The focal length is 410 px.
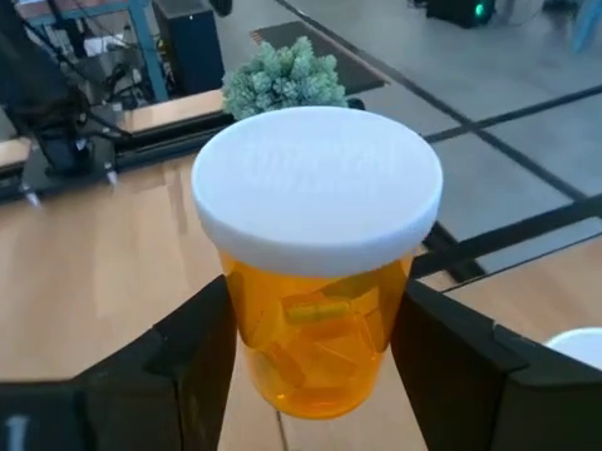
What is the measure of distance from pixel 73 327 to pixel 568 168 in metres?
2.008

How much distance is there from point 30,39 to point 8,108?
0.287 ft

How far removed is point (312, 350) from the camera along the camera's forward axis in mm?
87

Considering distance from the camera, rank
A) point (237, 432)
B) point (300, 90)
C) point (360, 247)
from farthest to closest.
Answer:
1. point (300, 90)
2. point (237, 432)
3. point (360, 247)

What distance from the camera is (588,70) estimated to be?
2.472m

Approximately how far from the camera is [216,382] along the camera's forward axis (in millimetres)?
75

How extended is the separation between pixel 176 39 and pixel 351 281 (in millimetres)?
2217

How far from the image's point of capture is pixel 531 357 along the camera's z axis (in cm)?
6.3

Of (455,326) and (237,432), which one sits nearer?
(455,326)

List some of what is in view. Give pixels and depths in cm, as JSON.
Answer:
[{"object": "orange medicine bottle", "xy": [317, 288], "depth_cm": 7.4}]

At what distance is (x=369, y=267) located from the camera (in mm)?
70

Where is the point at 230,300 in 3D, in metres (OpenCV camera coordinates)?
(-0.015, 0.016, 0.087)

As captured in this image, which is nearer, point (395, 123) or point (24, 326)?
point (395, 123)

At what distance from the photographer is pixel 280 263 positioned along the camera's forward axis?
0.069 m

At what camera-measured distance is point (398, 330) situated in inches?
4.01

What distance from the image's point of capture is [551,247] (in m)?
0.217

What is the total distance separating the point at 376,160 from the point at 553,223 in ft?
0.551

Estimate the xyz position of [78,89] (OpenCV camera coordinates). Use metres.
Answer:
(-0.289, -0.177, 0.503)
